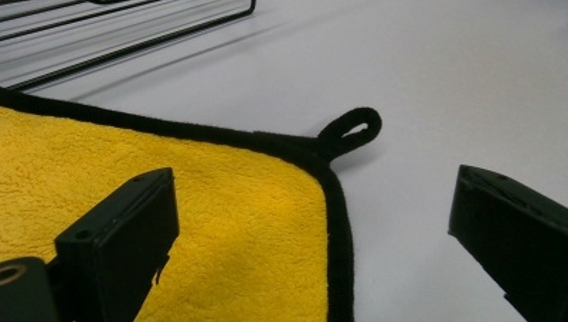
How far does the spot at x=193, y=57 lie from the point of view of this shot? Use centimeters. Somewhere near 22.7 cm.
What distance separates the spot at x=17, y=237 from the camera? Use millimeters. Roughly 138 mm from the viewpoint.
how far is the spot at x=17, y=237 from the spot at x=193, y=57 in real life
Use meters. That's roughly 0.152 m.
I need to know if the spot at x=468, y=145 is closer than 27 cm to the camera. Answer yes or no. yes
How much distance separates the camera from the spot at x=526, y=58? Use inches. Around 11.0 in.
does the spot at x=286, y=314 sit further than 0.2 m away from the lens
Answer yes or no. no
